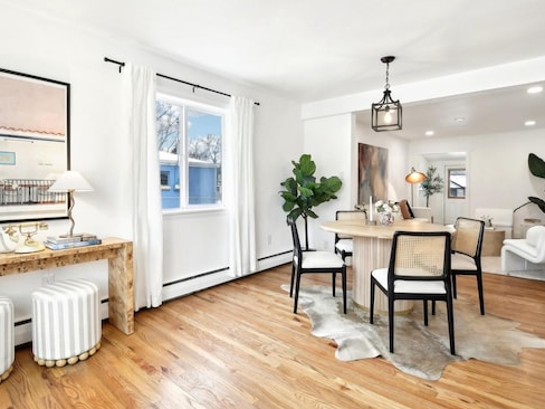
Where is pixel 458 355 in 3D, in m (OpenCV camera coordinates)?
(1.35, 1.10, 2.43)

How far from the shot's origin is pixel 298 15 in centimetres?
258

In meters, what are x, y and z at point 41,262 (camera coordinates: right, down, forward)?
(-1.71, 0.42, 2.33)

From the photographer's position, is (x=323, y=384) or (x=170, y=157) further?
(x=170, y=157)

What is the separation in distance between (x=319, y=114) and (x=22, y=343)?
4678 mm

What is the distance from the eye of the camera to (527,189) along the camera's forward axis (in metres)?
7.48

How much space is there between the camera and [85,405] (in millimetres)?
1841

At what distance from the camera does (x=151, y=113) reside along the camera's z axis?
126 inches

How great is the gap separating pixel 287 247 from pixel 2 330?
3859mm

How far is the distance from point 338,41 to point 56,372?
3549 millimetres

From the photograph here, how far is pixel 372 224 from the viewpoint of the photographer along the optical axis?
3401mm

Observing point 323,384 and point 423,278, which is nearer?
point 323,384

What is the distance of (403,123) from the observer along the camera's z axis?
21.8 feet

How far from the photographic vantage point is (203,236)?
401cm

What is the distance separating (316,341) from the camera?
104 inches

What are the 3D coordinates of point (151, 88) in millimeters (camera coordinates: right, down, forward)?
(-1237, -1180, 3180)

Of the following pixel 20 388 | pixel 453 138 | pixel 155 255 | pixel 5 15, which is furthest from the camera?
pixel 453 138

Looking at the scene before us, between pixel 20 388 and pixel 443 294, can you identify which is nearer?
pixel 20 388

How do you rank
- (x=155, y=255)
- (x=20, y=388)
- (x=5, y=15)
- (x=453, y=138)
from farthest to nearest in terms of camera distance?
(x=453, y=138) → (x=155, y=255) → (x=5, y=15) → (x=20, y=388)

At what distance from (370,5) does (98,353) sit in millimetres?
3353

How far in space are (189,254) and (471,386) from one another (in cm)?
289

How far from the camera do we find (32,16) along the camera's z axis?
2.46 meters

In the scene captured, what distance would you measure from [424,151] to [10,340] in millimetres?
9202
